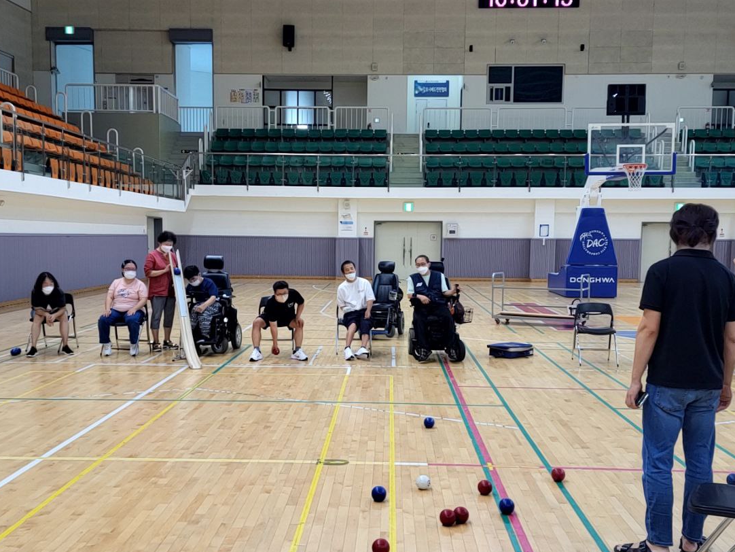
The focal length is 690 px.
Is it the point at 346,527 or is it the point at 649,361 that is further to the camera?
the point at 346,527

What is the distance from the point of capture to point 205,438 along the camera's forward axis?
620cm

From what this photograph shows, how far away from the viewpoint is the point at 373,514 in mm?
4529

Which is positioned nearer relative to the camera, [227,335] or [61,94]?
[227,335]

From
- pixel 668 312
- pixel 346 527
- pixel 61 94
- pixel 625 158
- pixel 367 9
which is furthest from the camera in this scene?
pixel 367 9

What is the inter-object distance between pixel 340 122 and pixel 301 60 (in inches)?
119

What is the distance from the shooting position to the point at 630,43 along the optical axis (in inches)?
1088

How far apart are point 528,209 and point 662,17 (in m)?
9.75

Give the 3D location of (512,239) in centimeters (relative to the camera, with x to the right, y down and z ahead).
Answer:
(538, -134, 2577)

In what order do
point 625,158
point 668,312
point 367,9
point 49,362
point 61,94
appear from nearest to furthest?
point 668,312
point 49,362
point 625,158
point 61,94
point 367,9

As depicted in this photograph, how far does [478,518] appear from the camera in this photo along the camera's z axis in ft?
14.7

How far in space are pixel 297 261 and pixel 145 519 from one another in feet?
71.7

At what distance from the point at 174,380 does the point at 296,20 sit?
2242cm

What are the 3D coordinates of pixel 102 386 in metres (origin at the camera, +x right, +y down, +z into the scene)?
(-3.15, 1.32, 8.18)

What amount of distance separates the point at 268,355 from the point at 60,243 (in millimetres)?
10661

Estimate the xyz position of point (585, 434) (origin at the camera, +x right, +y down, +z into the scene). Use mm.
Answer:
(2032, 1478, 6428)

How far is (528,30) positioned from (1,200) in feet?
67.7

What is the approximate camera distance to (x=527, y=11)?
2761 cm

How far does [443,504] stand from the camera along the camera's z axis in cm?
471

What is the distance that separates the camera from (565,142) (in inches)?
1015

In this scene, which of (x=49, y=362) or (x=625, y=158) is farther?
(x=625, y=158)

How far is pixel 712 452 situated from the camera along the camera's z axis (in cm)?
367

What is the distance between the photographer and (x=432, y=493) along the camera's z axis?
4893 mm
